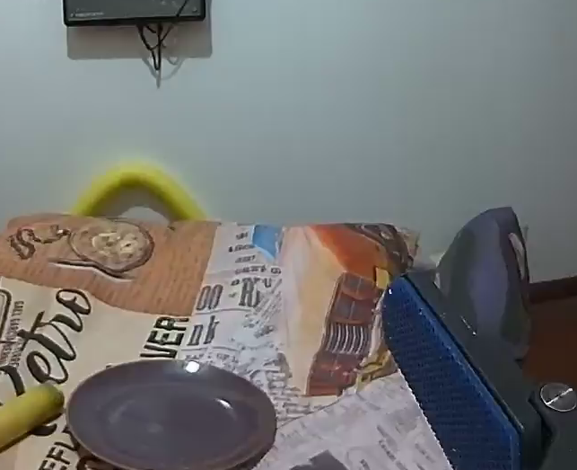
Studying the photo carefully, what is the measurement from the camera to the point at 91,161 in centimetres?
153.4

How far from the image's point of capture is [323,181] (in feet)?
5.38

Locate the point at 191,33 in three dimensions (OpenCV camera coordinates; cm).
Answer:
(-25.8, -55.3, 144.4)

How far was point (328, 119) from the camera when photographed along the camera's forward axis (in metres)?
1.58

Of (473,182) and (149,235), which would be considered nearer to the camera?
(149,235)

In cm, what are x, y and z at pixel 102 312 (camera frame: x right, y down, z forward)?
(-23.5, 10.5, 68.9)

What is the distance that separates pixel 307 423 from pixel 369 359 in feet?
0.45

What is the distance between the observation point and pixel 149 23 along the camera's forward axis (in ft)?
4.64

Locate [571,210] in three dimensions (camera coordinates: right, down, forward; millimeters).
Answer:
(1021, -35, 1808)

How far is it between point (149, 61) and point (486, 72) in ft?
3.36

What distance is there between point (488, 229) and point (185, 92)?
0.98 m

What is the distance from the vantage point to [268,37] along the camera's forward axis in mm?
1475

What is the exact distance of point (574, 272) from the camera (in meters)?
1.91

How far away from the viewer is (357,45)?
4.967 ft

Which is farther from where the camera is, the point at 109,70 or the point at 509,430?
the point at 109,70

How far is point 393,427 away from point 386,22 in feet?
4.16

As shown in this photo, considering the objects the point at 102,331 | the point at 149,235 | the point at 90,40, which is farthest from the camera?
the point at 90,40

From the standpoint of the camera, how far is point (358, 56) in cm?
152.4

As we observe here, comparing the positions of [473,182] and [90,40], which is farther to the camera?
[473,182]

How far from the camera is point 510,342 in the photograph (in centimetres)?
150.9

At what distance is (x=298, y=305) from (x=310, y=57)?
3.252 ft

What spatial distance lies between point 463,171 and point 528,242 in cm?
39.6

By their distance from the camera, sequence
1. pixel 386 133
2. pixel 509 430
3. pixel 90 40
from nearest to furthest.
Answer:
pixel 509 430, pixel 90 40, pixel 386 133
